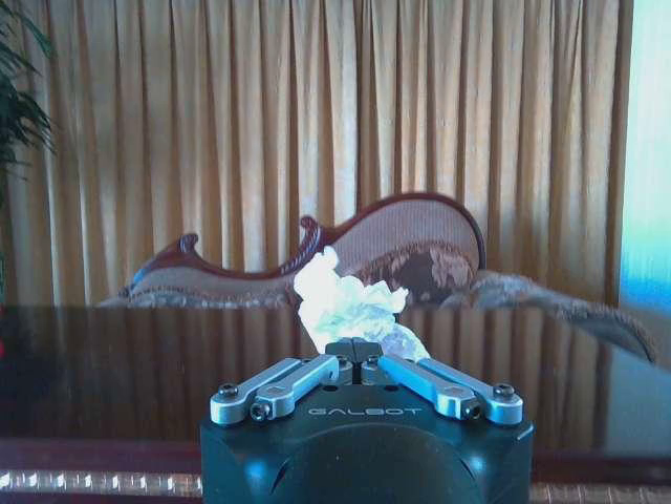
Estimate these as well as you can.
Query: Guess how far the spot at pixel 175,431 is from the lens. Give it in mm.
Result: Estimated at 324 mm.
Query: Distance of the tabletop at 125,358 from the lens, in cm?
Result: 47.6 cm.
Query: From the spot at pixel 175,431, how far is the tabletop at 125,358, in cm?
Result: My estimate is 19.3 cm.
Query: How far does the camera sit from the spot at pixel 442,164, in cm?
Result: Close to 243.0 cm.
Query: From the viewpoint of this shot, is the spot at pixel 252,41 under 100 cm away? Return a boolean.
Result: False
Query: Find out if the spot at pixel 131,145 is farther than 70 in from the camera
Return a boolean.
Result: True
